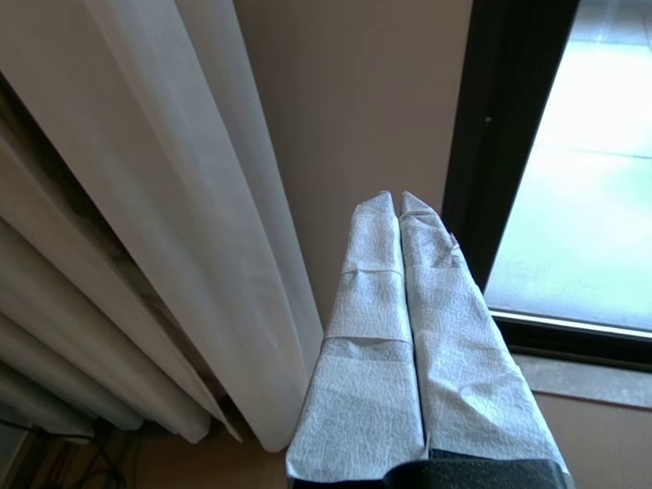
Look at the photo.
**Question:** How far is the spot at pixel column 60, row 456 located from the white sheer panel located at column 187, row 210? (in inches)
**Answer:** 40.4

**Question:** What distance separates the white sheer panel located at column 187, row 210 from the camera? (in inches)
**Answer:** 15.5

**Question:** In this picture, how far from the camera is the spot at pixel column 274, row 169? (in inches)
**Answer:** 17.6

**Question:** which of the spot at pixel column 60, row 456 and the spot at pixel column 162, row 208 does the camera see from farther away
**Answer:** spot at pixel column 60, row 456

